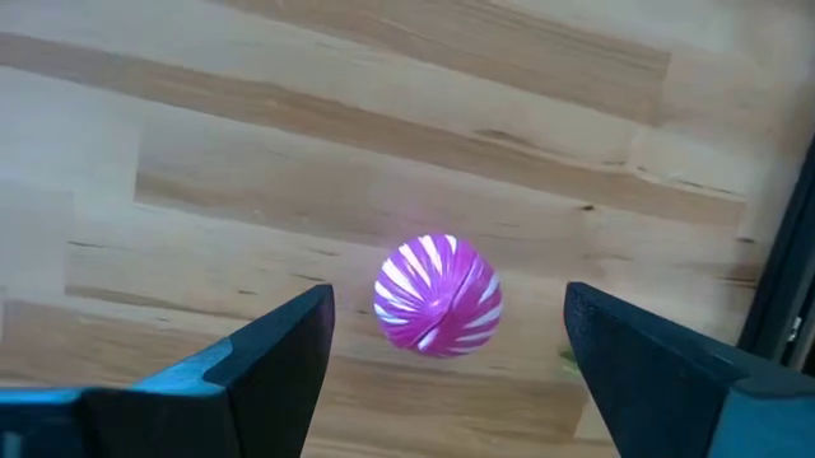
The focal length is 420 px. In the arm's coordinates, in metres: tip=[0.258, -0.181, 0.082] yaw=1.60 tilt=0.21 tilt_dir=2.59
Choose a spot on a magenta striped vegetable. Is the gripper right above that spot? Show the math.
Magenta striped vegetable: at (437, 288)
Where the gripper would land: (421, 253)
Offset right in the picture ≈ 0.005 m
Offset up in the picture ≈ -0.011 m
Picture right, in the arm's axes = (cos(yaw), sin(yaw)) = (cos(1.60), sin(1.60)) = (-0.029, 1.000)
Picture up, in the arm's axes = (-sin(yaw), cos(yaw)) = (-1.000, -0.029)
Move = offset right × picture right + offset up × picture up = 0.005 × (-0.029, 1.000) + (-0.011) × (-1.000, -0.029) = (0.011, 0.005) m
Target = tip + move = (0.258, -0.181) + (0.011, 0.005) = (0.269, -0.176) m
Length of the move = √(0.011² + 0.005²) = 0.012 m
Lined up (within 0.02 m)? 0.012 < 0.02, so yes
